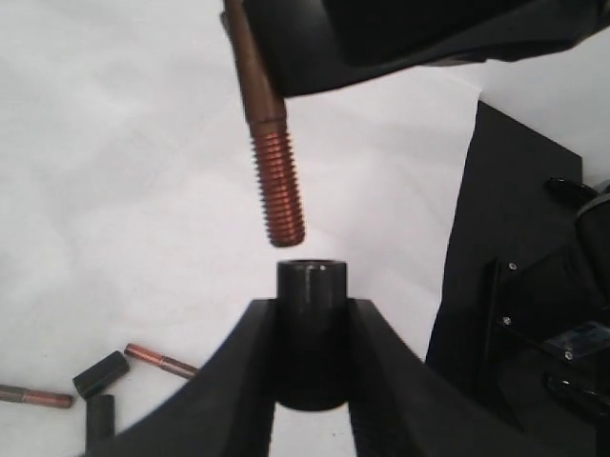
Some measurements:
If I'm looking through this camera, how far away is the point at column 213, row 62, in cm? 53.2
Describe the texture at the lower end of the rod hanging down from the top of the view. It has ridged, screw-like threads around it.
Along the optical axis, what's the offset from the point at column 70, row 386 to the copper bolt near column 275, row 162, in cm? -21.0
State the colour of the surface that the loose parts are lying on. White or pale grey
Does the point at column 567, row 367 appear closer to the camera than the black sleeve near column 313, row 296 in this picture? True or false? false
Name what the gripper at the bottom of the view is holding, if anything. A black cylindrical piece
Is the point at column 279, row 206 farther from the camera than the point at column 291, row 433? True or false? false
